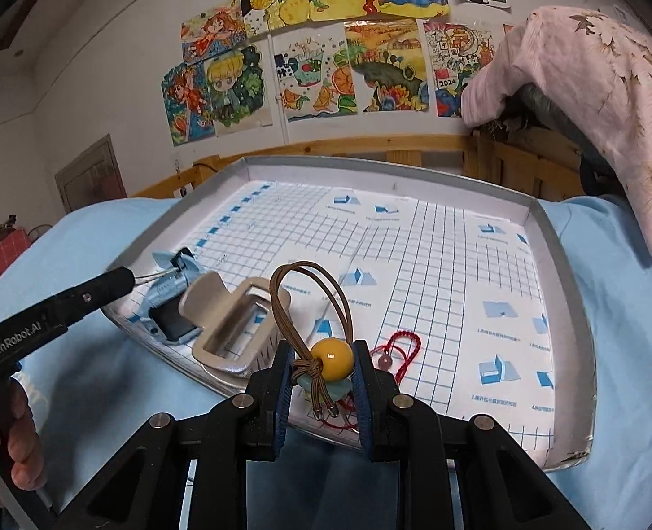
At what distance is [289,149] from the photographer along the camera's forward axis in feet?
3.095

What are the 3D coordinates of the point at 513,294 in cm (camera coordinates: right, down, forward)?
(13.8, 2.0, 16.8)

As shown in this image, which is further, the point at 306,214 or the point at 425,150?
the point at 425,150

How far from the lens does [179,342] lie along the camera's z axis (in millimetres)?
157

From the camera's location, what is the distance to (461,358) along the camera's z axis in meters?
0.138

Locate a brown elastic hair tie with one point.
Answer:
[312, 299]

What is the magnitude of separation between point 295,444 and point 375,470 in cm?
4.2

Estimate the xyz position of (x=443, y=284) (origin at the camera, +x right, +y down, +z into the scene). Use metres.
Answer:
(0.082, 0.013, 0.181)

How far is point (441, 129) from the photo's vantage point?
0.829 meters

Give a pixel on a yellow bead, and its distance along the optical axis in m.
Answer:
[331, 358], 0.105 m

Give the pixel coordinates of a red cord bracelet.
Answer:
(400, 348)

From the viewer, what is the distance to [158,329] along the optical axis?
0.480ft

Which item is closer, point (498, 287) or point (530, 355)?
point (530, 355)

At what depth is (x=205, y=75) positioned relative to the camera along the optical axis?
84.7cm

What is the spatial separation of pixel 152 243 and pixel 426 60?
0.976 meters

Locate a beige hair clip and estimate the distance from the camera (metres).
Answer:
[236, 330], 0.158 metres

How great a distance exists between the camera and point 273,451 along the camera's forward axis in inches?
2.45

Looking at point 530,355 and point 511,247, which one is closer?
point 530,355

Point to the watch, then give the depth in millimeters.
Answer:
(169, 299), 145 millimeters

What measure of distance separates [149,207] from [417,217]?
12.66 inches

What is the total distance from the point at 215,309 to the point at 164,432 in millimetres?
93

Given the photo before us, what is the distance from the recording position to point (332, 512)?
86mm
